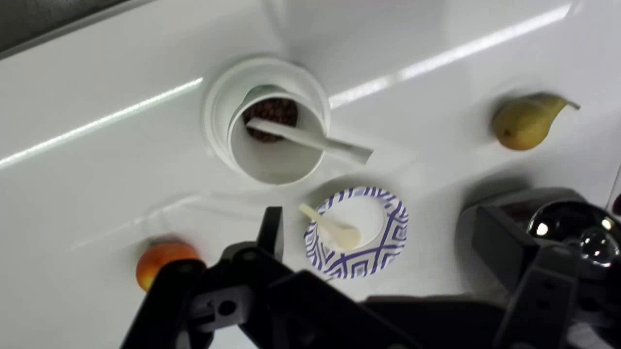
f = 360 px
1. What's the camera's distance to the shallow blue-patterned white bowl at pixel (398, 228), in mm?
I'd estimate 511 millimeters.
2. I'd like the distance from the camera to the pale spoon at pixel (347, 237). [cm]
Looks like 51.9 centimeters.
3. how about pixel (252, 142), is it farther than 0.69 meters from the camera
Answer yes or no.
No.
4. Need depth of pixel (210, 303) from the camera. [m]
Roughly 0.112 meters.
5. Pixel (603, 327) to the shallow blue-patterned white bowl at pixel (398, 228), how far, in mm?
Somewhere around 400 millimeters.
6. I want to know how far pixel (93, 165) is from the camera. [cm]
Estimated at 41.5 centimeters.
